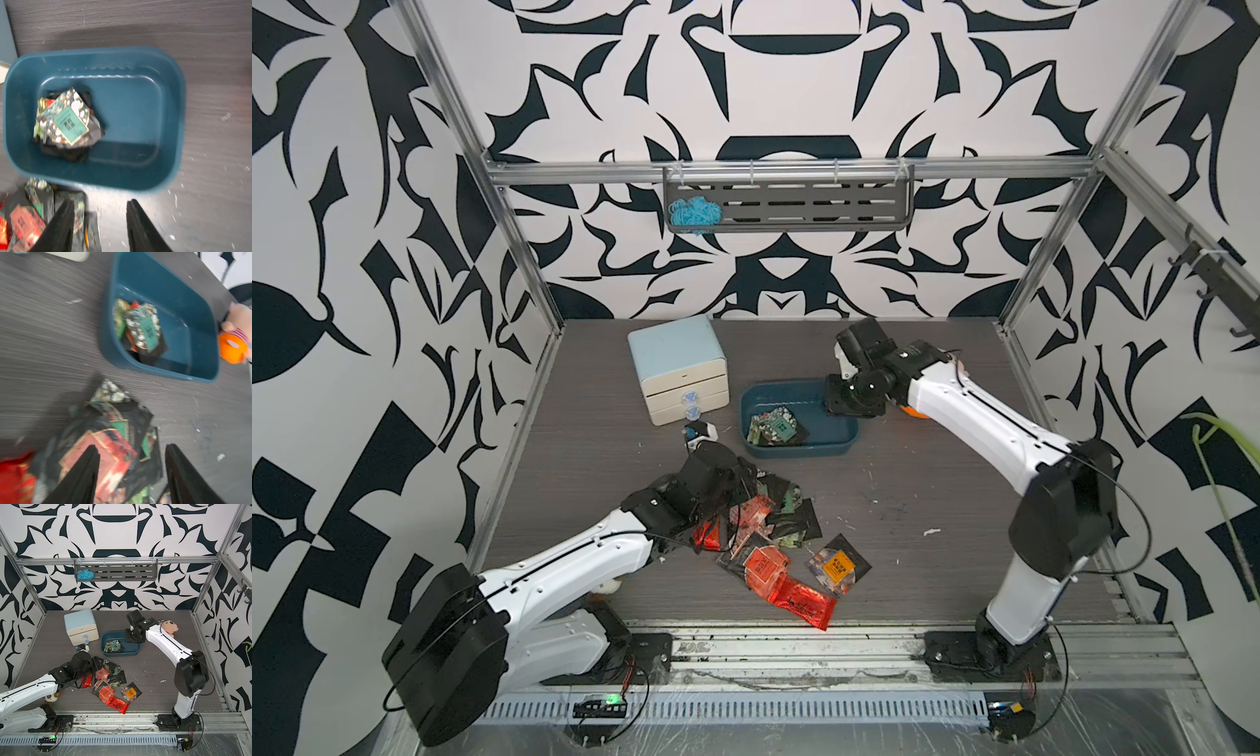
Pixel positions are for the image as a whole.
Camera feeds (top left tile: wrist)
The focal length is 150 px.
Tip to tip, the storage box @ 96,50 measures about 24.7cm.
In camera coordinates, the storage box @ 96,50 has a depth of 18.3cm.
